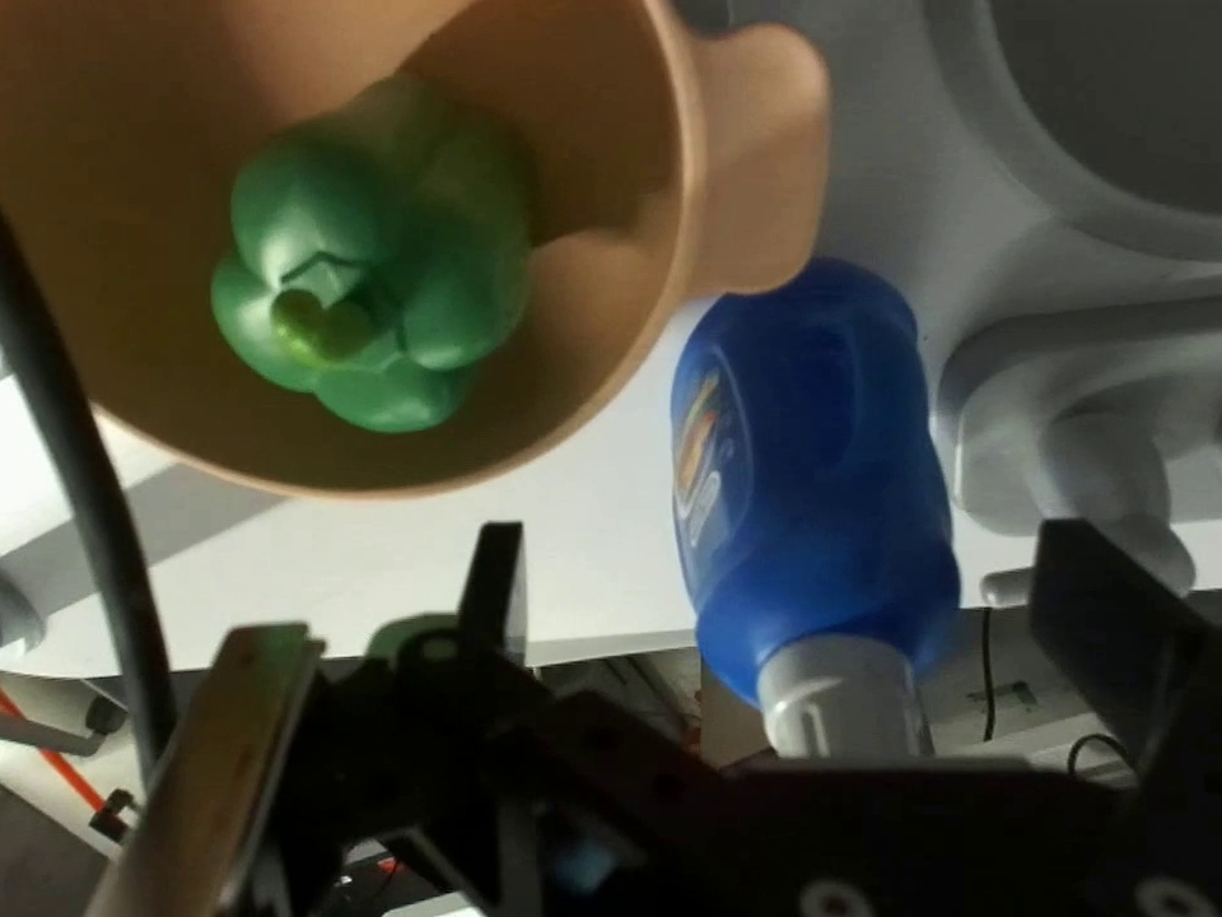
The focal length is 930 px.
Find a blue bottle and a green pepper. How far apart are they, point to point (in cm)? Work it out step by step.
Blue bottle: at (812, 507), depth: about 15.9 cm
Green pepper: at (371, 271), depth: about 13.4 cm
Offset in the image plane: about 7.7 cm
Depth offset = 15.9 - 13.4 = 2.5 cm
Straight-line distance = sqrt(offset in the image plane^2 + depth offset^2) = sqrt(7.7^2 + 2.5^2) = 8.1 cm
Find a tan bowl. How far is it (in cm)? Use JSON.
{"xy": [111, 99], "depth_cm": 16.6}
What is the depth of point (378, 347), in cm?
13.8
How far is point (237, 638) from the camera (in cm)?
11.3
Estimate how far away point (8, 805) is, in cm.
188.9
